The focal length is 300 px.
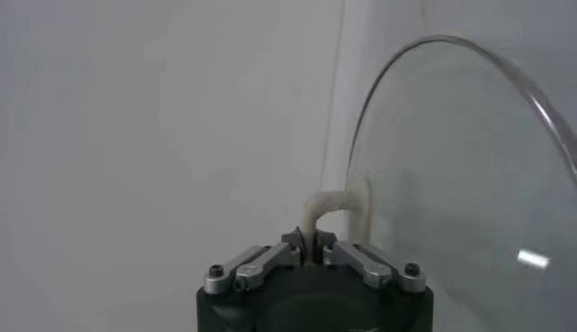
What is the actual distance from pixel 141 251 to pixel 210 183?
148mm

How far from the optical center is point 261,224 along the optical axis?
501 mm

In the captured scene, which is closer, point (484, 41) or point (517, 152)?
point (517, 152)

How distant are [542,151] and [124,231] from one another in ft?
1.639

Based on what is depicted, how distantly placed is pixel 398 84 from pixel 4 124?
1.754 feet

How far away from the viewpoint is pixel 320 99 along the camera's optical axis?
1.700 feet

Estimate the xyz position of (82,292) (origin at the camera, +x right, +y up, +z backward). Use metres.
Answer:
(-0.313, -0.189, -0.443)

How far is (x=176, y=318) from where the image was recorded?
46.9 centimetres

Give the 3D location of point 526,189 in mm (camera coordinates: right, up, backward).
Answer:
(120, -11, -149)

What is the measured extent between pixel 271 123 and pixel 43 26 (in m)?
0.363

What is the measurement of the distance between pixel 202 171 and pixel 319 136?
20.7 cm

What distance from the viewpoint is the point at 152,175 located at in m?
0.462

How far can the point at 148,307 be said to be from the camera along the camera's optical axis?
46.1cm

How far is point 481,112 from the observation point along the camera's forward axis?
0.607ft

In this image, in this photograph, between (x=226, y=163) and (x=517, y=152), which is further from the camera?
(x=226, y=163)

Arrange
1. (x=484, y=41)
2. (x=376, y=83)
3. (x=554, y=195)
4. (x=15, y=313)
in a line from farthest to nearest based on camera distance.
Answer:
(x=15, y=313), (x=376, y=83), (x=484, y=41), (x=554, y=195)

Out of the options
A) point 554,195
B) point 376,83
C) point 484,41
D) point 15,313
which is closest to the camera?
point 554,195

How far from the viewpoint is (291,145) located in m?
0.509

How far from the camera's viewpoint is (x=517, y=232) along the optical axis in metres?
0.152

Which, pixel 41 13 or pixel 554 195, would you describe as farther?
pixel 41 13

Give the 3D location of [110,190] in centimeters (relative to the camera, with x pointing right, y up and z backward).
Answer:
(-27.4, -3.6, -44.9)

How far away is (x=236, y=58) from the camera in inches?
19.19

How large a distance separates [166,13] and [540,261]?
536 mm
